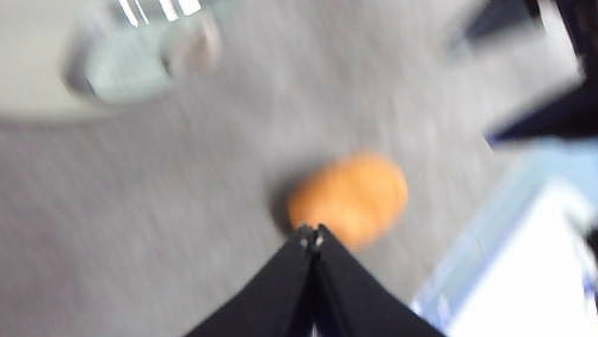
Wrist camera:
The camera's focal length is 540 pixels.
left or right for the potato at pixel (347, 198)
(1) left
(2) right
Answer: 2
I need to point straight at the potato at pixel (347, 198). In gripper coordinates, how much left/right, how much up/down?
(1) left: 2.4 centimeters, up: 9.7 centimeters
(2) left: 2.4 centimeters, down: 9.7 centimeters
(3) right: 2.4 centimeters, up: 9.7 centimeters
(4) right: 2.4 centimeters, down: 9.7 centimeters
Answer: 4
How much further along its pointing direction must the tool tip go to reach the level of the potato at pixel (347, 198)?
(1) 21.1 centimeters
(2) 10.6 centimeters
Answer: 1
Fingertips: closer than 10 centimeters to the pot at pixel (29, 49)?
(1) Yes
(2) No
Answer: 2
